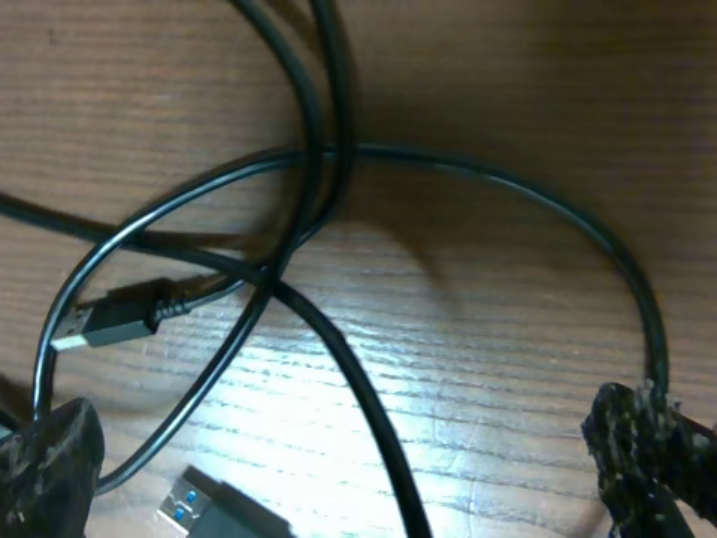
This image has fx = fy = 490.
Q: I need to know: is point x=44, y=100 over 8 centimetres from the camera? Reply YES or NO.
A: YES.
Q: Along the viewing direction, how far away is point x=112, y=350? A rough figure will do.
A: 15 centimetres.
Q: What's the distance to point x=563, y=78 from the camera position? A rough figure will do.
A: 13 centimetres.
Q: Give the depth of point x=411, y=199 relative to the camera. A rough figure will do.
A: 13 centimetres.
